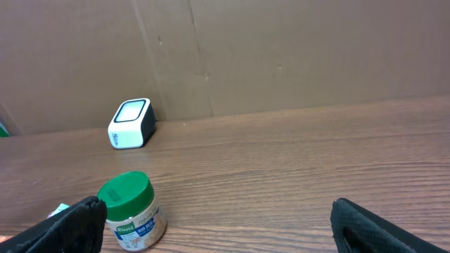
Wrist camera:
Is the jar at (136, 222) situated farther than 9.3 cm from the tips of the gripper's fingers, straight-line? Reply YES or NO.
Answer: YES
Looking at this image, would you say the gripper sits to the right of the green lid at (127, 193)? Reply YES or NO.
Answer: YES
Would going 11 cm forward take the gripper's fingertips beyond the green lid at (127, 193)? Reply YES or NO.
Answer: NO
